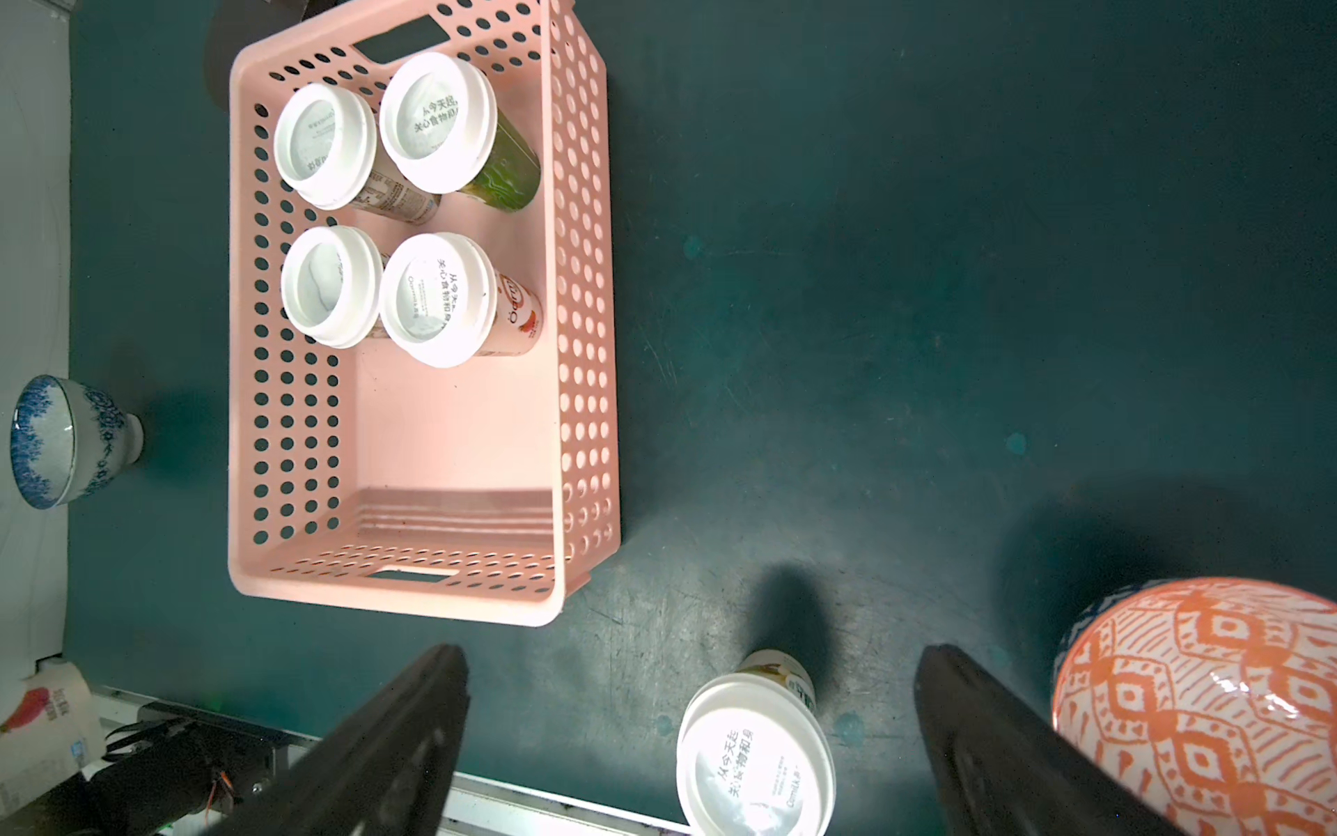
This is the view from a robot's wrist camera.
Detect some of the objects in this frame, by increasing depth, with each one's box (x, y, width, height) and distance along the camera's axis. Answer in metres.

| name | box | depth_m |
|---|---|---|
| white-lidded cup | [677, 650, 159, 186] | 0.202 |
| white-lidded cup | [380, 233, 163, 136] | 0.274 |
| white-lidded cup | [380, 52, 161, 160] | 0.282 |
| white-lidded cup | [274, 83, 165, 141] | 0.305 |
| white-lidded cup | [280, 226, 103, 123] | 0.305 |
| pink plastic basket | [228, 0, 392, 626] | 0.380 |

